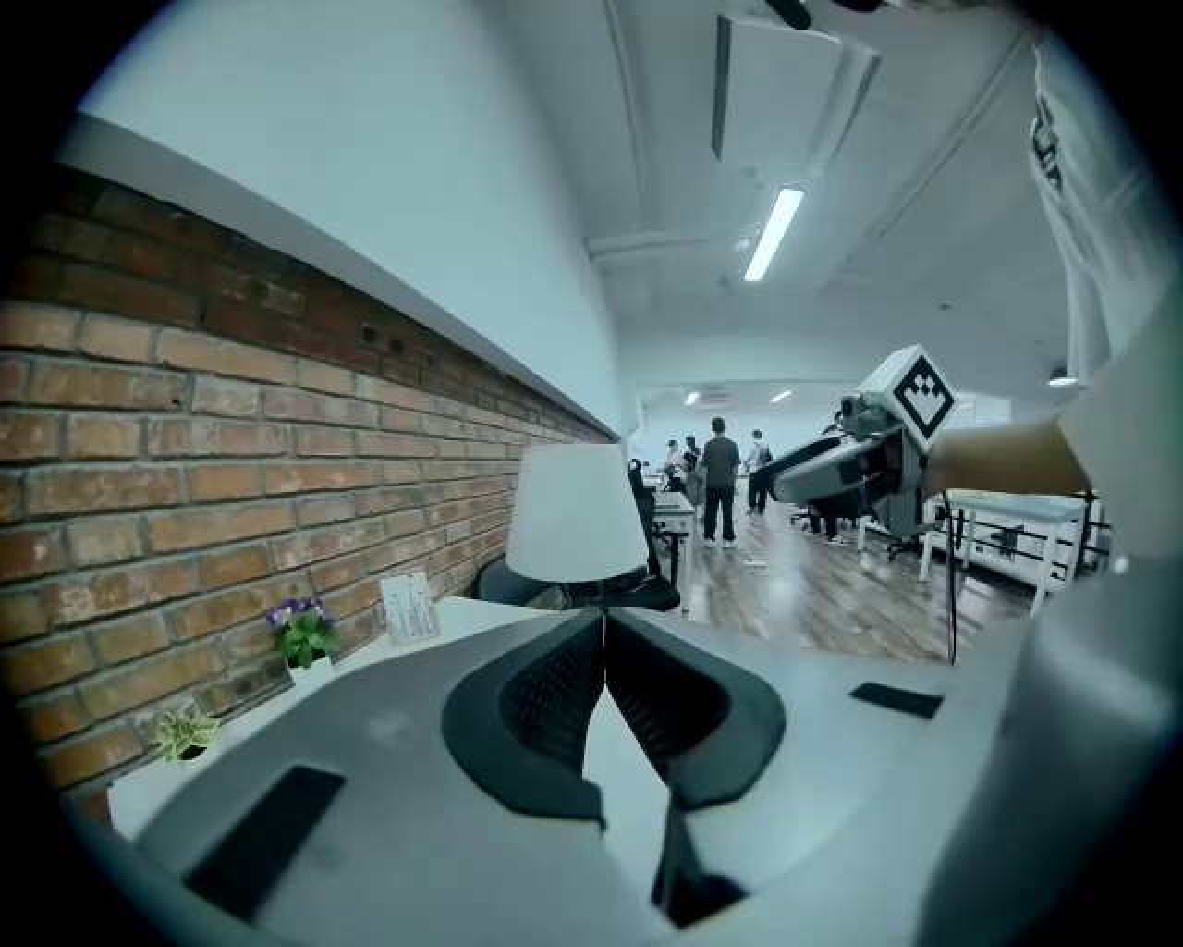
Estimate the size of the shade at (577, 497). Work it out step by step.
Physical size ≈ 17.1 cm
Edge pixels: (577, 444), (577, 581)
Apparent size = 581 - 444 = 137 px
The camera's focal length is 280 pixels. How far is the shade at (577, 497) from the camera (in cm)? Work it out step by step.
Distance from the camera = focal length · physical size / apparent size = 280 · 17.1 / 137 = 34.9 cm
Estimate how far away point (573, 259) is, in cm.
148.0
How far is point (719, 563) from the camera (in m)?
2.743
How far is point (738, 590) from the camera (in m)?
2.080
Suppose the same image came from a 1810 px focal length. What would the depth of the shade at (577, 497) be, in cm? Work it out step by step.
Distance from the camera = focal length · physical size / apparent size = 1810 · 17.1 / 137 = 225.9 cm
